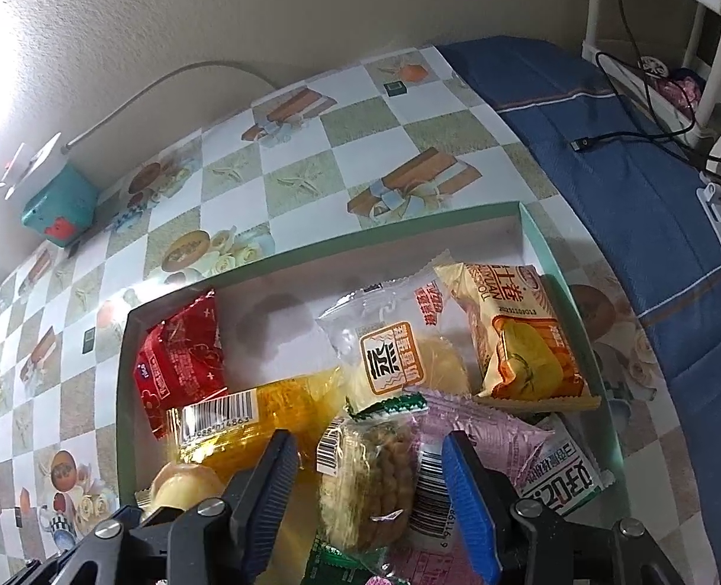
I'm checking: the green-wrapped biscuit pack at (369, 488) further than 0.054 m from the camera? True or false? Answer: True
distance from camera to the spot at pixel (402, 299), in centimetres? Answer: It's 18.1 cm away.
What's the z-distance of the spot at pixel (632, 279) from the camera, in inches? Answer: 7.8 in or so.
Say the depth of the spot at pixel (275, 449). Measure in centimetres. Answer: Close to 9.9 cm.
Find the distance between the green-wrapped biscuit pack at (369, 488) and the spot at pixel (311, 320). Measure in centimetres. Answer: It's about 13.5 cm.
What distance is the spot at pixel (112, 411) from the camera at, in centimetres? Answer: Around 23.8 cm.
